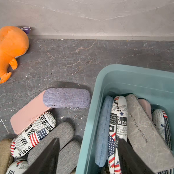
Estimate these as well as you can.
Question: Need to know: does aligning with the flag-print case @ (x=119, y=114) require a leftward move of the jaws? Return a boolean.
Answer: false

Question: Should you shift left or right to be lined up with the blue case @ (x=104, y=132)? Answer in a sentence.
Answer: To center on the blue case @ (x=104, y=132), the arm must translate right.

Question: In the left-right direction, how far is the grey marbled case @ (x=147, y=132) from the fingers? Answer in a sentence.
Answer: The side-to-side move that centers the gripper on the grey marbled case @ (x=147, y=132) is 13.0 centimetres to the right.

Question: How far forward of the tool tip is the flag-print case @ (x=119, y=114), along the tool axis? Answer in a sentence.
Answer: The fingertips would draw level with the flag-print case @ (x=119, y=114) after a forward move of 9.5 centimetres.

